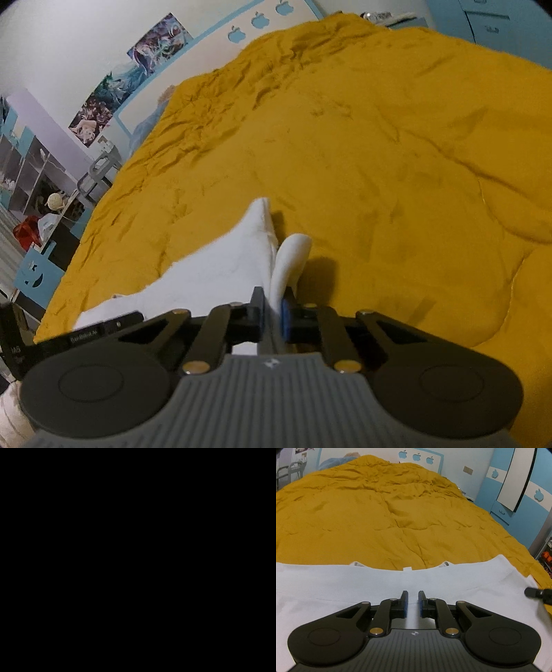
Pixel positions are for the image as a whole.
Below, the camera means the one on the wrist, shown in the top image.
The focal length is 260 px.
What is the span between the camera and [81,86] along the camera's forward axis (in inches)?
52.46

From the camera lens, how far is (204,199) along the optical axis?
382mm

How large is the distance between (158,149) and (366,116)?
1.03m

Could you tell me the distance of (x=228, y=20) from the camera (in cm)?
116.0

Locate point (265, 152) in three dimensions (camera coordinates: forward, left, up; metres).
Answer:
(0.361, 0.011, 0.116)

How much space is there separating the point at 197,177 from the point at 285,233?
12.85 inches

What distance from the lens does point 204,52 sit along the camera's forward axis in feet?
4.24

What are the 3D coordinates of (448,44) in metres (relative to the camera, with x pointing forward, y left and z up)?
(0.316, -0.348, 0.373)

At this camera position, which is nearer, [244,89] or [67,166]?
[244,89]

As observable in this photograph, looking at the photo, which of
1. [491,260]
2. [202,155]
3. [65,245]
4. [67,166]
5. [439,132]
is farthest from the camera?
[65,245]

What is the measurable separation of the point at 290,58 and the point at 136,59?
48.42 inches

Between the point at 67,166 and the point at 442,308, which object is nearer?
the point at 442,308

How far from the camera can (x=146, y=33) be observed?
3.846 ft

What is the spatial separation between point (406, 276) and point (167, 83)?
1816 millimetres

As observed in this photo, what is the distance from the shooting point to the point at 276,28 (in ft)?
3.88

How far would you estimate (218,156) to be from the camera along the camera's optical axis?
49.3cm

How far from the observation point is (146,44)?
4.026 feet

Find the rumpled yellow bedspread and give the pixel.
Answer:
[380, 155]
